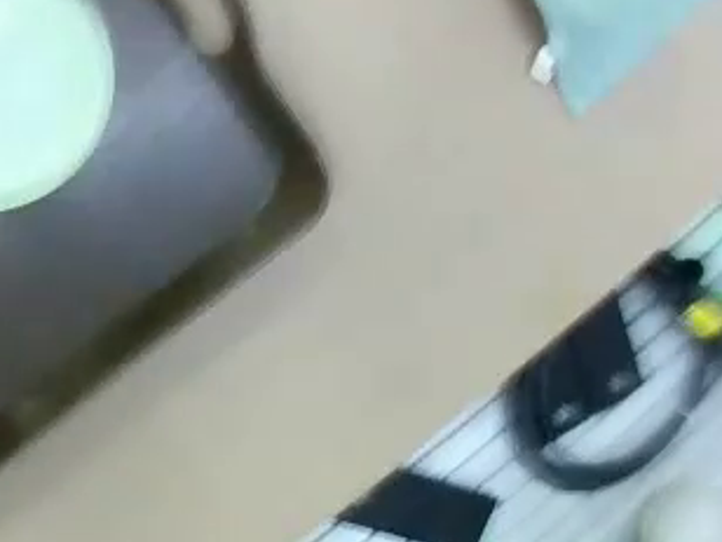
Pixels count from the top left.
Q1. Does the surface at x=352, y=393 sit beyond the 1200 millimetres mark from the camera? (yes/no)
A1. no

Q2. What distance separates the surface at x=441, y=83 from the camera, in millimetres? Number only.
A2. 496

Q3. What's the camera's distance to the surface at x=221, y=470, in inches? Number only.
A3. 19

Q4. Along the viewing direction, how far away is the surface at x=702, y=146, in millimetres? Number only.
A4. 576

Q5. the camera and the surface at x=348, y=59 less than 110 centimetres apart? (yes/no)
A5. yes

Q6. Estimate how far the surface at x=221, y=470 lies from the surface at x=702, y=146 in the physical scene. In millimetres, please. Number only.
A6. 397

